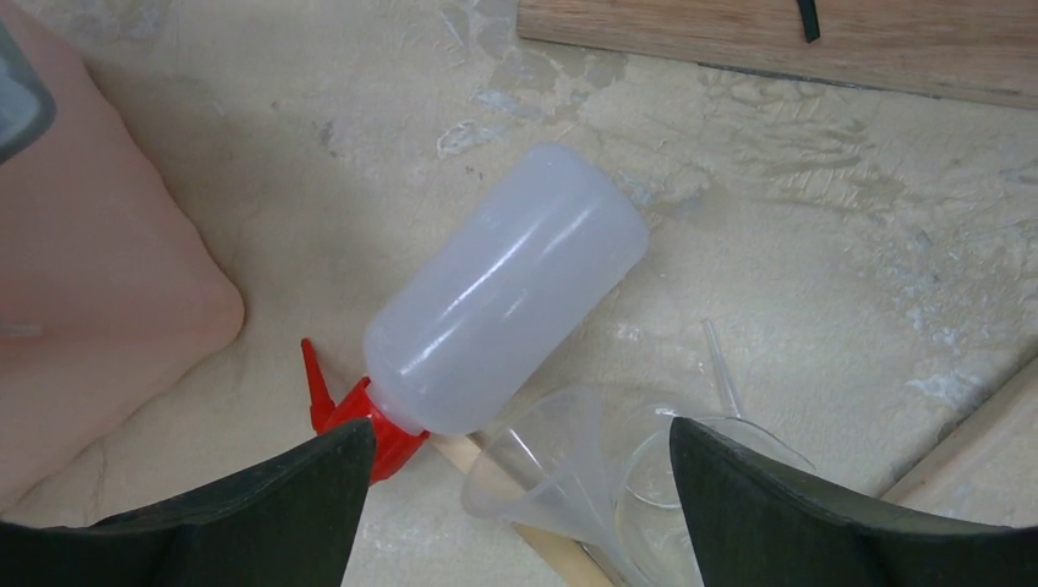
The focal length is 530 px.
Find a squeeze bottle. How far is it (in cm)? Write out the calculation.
Position in the image: (509, 289)
Endpoints: (425, 265), (529, 374)
Size in pixels = √((529 - 425)² + (374 - 265)²) = 151 px
Actual size ≈ 5.4 cm
Distance = focal length · actual size / size in pixels = 530 · 5.4 / 151 = 19.0 cm
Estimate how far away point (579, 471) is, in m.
0.223
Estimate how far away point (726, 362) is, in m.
0.225
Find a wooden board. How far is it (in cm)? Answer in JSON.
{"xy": [784, 37], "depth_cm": 21.6}
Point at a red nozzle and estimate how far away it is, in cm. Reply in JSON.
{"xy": [322, 410], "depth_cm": 21.5}
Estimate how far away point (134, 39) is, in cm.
25.0
